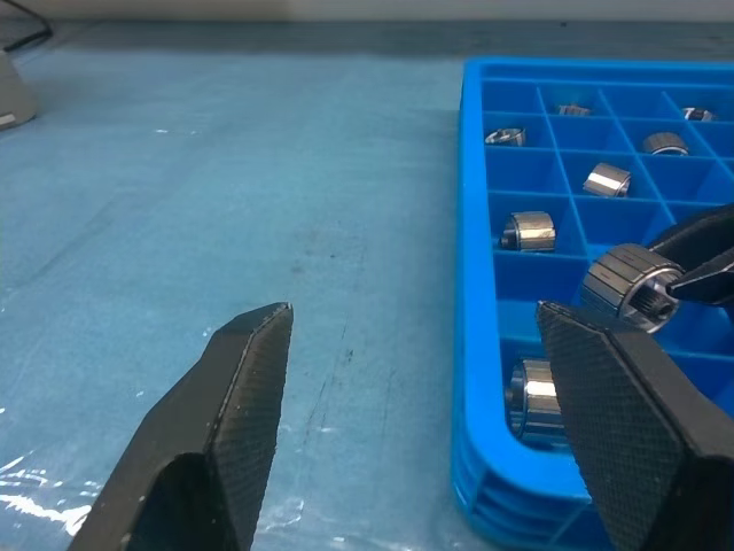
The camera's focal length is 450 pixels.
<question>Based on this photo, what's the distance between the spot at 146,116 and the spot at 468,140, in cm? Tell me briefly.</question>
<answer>Straight-line distance, the spot at 146,116 to the spot at 468,140: 36.2cm.</answer>
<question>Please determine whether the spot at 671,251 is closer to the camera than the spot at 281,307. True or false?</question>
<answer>False</answer>
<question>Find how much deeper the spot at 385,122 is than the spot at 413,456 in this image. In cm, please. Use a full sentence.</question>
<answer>Subtracting the depth of the spot at 413,456 from that of the spot at 385,122 gives 24.3cm.</answer>
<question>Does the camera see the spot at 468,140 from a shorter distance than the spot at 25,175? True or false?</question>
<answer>True</answer>
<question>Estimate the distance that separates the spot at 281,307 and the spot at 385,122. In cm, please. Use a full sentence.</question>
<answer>The spot at 281,307 and the spot at 385,122 are 37.4cm apart.</answer>
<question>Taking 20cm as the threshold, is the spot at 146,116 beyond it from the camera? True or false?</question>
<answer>True</answer>
